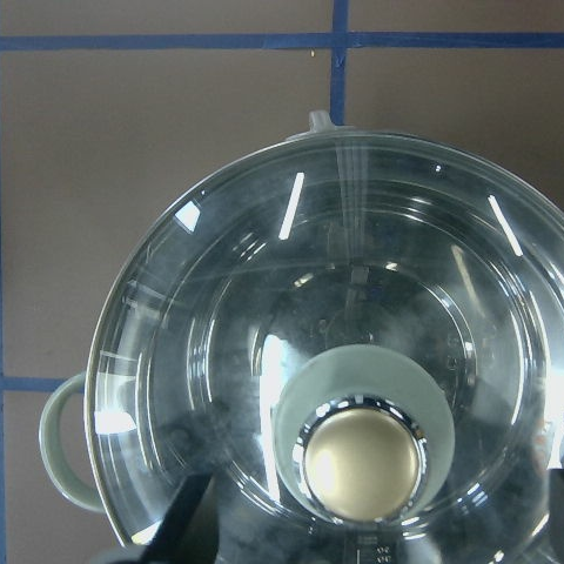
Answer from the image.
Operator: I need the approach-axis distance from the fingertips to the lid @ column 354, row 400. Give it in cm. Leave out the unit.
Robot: 1.3
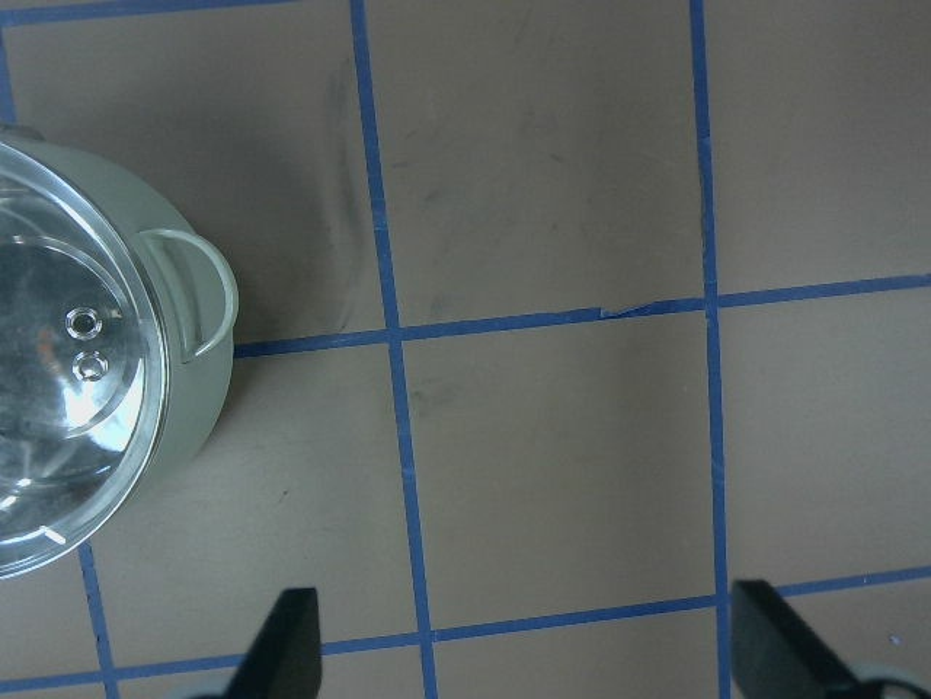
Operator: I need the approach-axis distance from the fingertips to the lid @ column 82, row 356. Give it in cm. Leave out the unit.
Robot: 28.2
